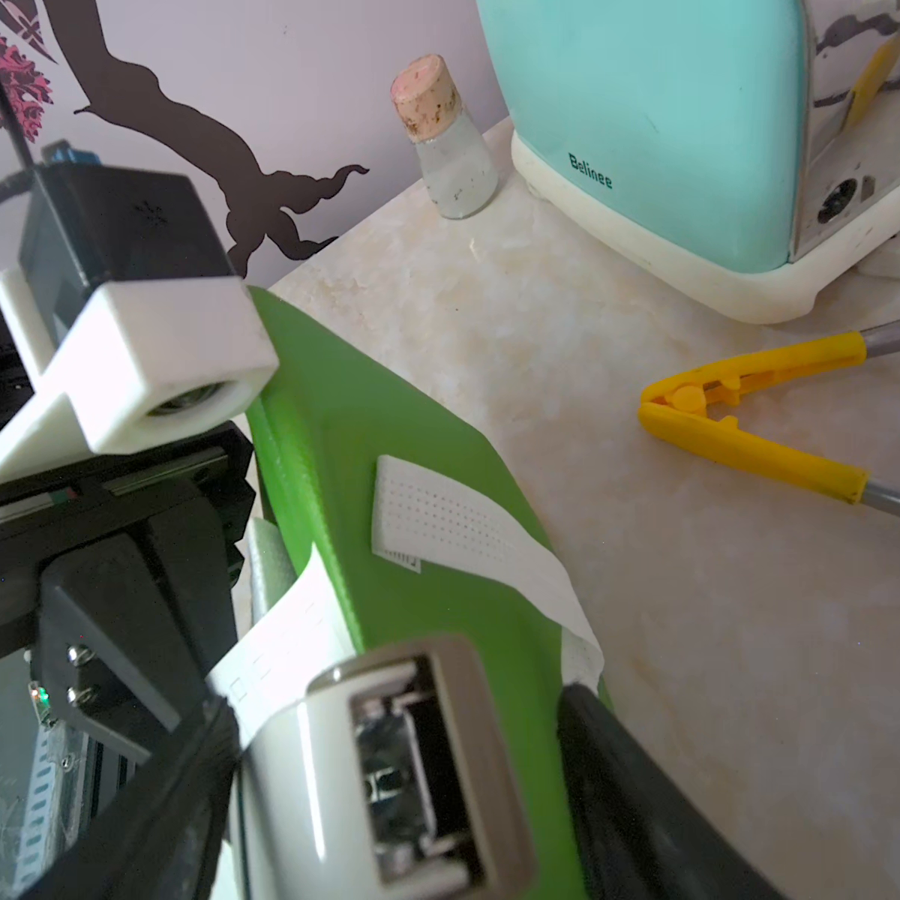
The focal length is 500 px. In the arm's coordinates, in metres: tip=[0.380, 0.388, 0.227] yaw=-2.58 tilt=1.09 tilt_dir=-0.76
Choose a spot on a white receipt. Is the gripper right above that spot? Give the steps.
White receipt: at (285, 631)
Spot straight below the gripper: (579, 761)
Gap right in the image ≈ -0.015 m
Gap up in the image ≈ 0.014 m
Image right, in the arm's axes = (cos(yaw), sin(yaw)) = (cos(-2.58), sin(-2.58)) = (-0.846, -0.533)
Image up, in the arm's axes = (-sin(yaw), cos(yaw)) = (0.533, -0.846)
Move = gap right × image right + gap up × image up = -0.015 × (-0.846, -0.533) + 0.014 × (0.533, -0.846) = (0.020, -0.004) m
Target = tip + move = (0.380, 0.388) + (0.020, -0.004) = (0.400, 0.384) m
Length of the move = √(0.020² + (-0.004)²) = 0.02040 m
Lined up (within 0.02 m)? 0.02040 ≥ 0.02, so no
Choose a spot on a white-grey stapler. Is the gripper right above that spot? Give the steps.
White-grey stapler: at (394, 779)
Spot straight below the gripper: (579, 761)
Gap right in the image ≈ 0.014 m (as if seen from straight overhead; perspective puts the point's pixel left of the landing spot)
Gap up in the image ≈ -0.008 m
Image right, in the arm's axes = (cos(yaw), sin(yaw)) = (cos(-2.58), sin(-2.58)) = (-0.846, -0.533)
Image up, in the arm's axes = (-sin(yaw), cos(yaw)) = (0.533, -0.846)
Move = gap right × image right + gap up × image up = 0.014 × (-0.846, -0.533) + (-0.008) × (0.533, -0.846) = (-0.016, -0.001) m
Target = tip + move = (0.380, 0.388) + (-0.016, -0.001) = (0.364, 0.387) m
Length of the move = √((-0.016)² + (-0.001)²) = 0.016 m
Lined up (within 0.02 m)? 0.016 < 0.02, so yes
